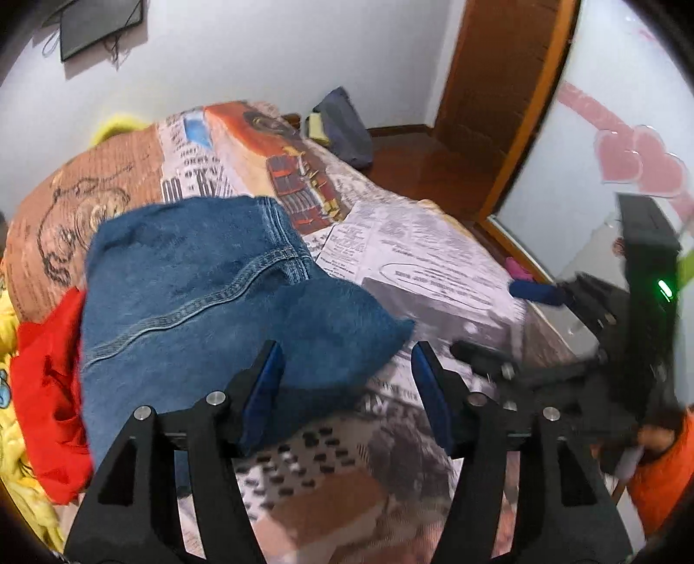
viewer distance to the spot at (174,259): 0.183 meters
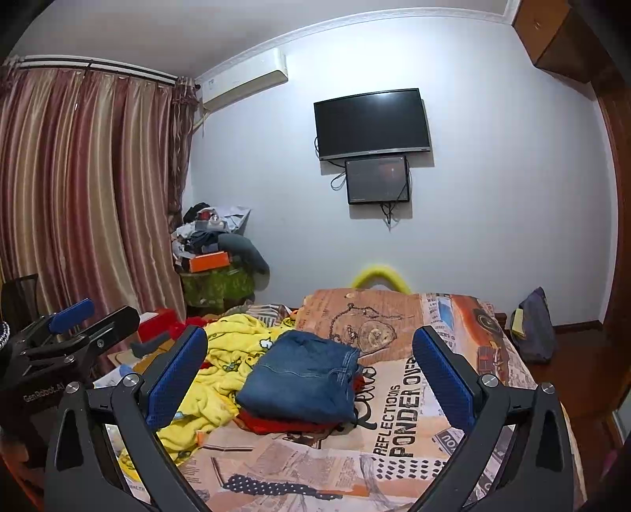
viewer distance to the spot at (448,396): 0.078 meters
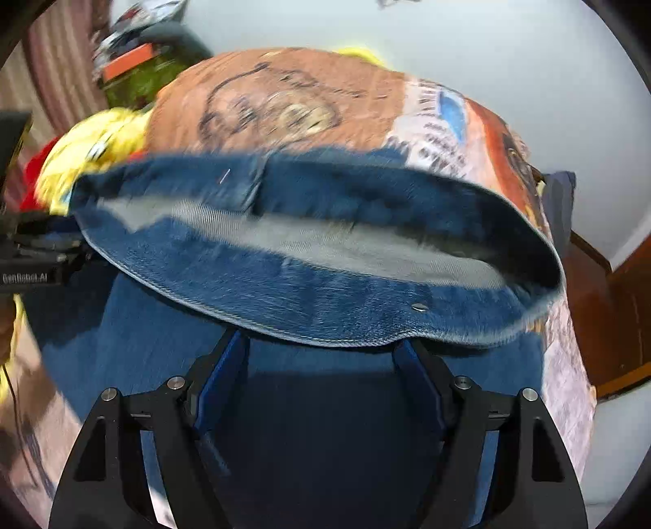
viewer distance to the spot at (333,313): 0.118 meters
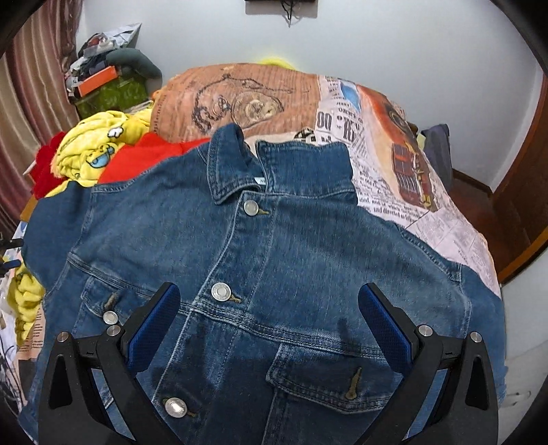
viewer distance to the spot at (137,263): 0.187 meters
